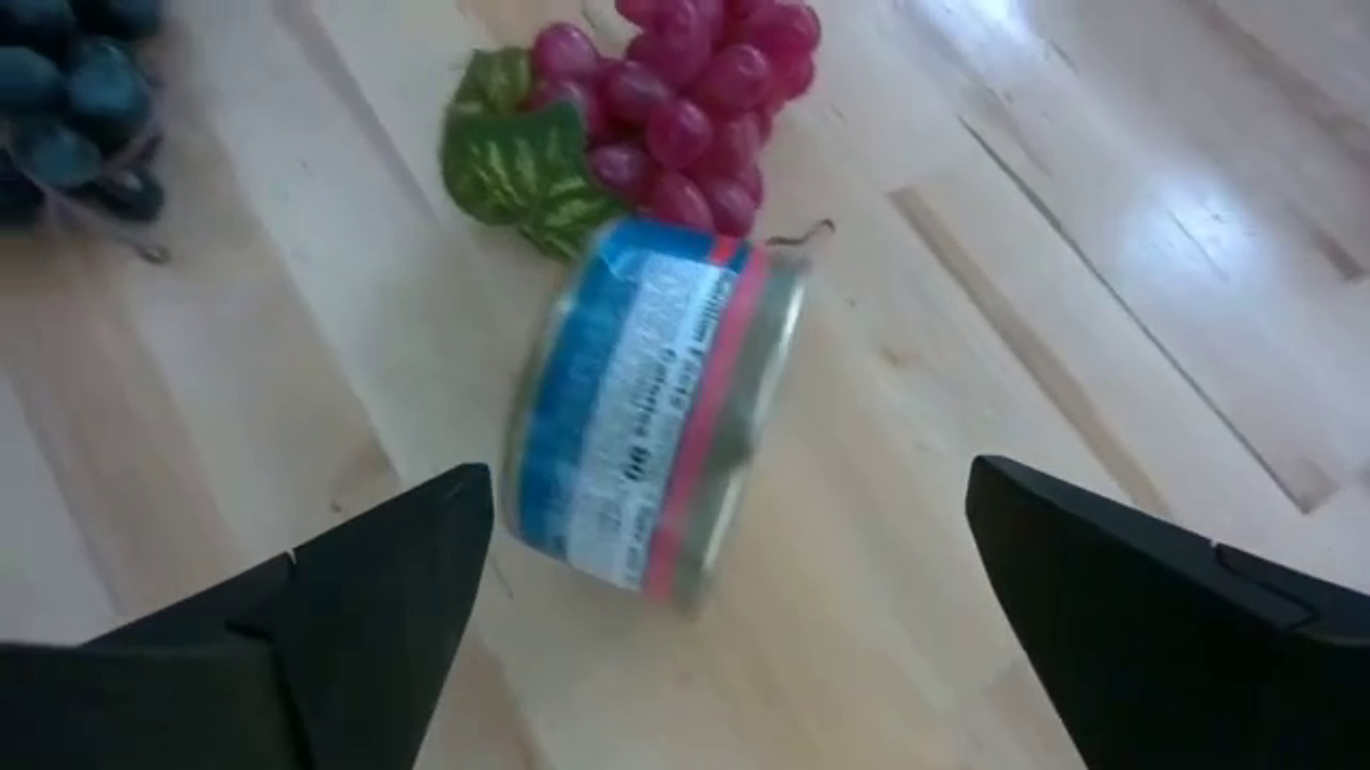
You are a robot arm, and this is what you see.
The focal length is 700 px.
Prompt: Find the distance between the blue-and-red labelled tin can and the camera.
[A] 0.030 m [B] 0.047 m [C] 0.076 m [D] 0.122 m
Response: [D] 0.122 m

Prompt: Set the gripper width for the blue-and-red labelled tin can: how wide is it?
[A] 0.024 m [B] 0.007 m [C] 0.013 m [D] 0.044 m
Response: [D] 0.044 m

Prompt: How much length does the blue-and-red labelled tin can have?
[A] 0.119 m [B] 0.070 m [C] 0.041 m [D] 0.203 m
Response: [B] 0.070 m

